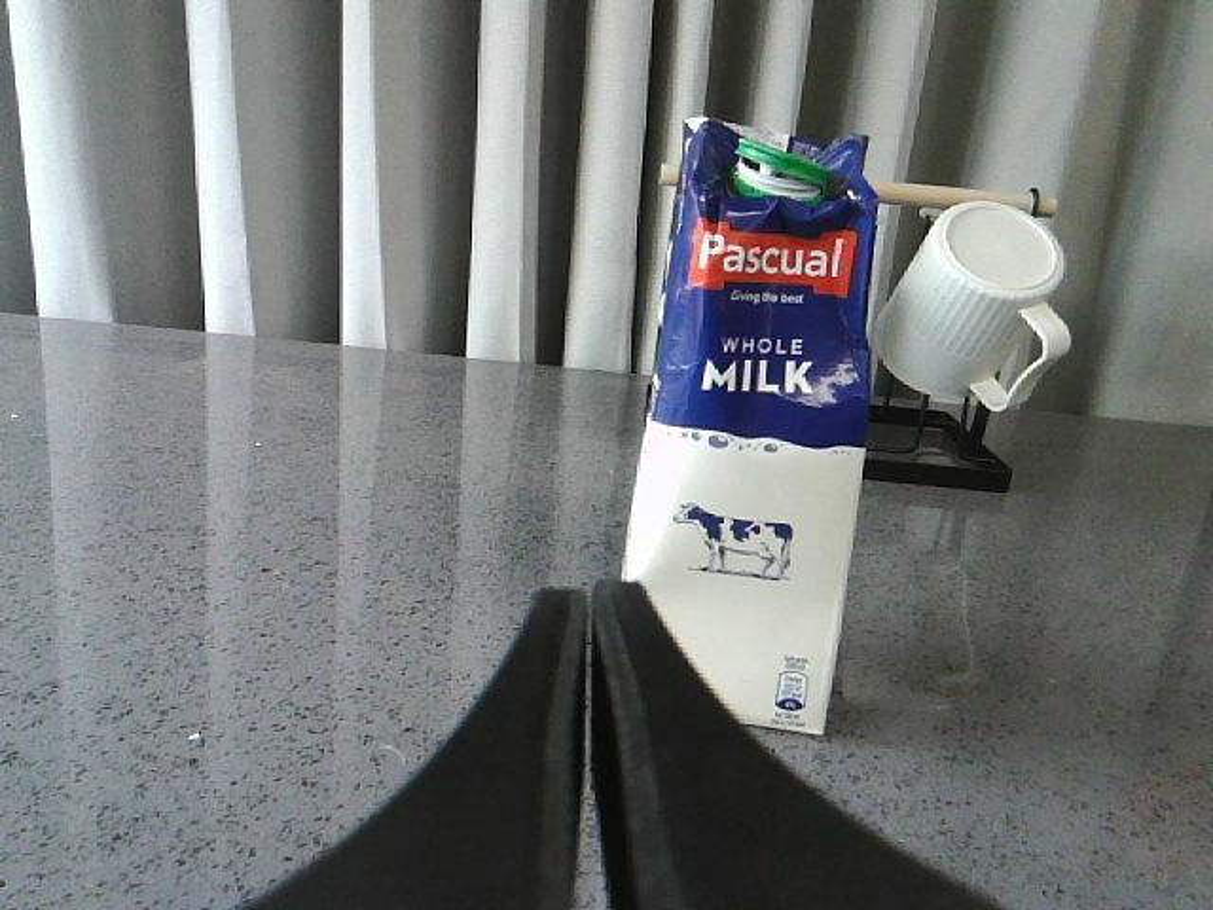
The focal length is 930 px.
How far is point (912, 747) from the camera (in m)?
0.33
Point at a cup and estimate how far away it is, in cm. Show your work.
Pixel: (978, 279)
Edges: (936, 395), (1037, 224)
Apparent size = √((1037 − 936)² + (395 − 224)²) = 199 px
True size ≈ 11.2 cm
Distance from the camera = focal length × true size / apparent size = 930 × 11.2 / 199 = 52.3 cm
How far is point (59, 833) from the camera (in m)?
0.26
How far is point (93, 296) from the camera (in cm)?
78.8
